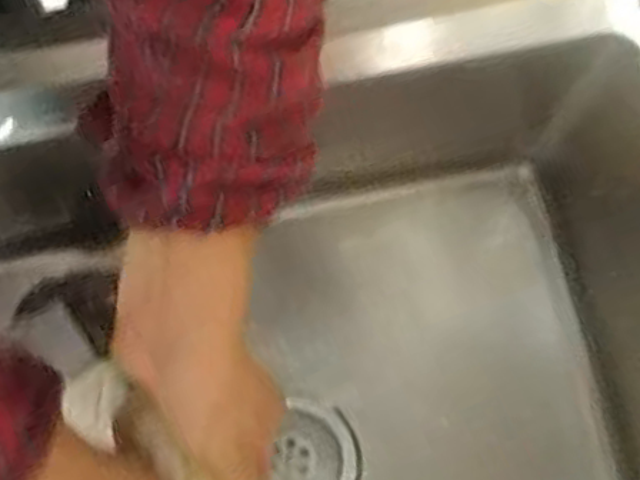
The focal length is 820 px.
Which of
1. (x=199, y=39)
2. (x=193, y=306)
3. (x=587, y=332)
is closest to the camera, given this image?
(x=199, y=39)

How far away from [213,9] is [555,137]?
369mm

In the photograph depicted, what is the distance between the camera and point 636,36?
1.445 ft

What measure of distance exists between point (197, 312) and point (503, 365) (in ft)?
1.22

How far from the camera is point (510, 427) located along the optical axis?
0.65m

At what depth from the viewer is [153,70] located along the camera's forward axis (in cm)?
31.5

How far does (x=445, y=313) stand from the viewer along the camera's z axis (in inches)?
26.77

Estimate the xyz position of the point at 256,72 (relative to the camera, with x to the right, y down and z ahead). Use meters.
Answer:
(-0.024, -0.065, 0.315)

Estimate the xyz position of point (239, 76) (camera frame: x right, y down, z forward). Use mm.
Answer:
(-31, -63, 314)

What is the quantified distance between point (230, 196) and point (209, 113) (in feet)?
0.11

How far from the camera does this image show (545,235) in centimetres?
65.2

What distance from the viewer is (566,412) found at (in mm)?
637

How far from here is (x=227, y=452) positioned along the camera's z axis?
0.39 meters

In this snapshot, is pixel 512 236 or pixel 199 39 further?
pixel 512 236

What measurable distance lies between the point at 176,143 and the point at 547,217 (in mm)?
406

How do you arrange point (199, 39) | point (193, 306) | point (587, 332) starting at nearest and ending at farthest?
point (199, 39) → point (193, 306) → point (587, 332)

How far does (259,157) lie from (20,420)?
5.51 inches

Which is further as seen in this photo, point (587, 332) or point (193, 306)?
point (587, 332)

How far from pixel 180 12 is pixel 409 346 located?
43.7cm

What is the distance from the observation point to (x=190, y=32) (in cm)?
30.8

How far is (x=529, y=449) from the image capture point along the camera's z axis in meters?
0.65

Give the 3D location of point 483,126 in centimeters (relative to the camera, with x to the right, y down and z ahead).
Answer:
(13.3, -9.3, 65.5)
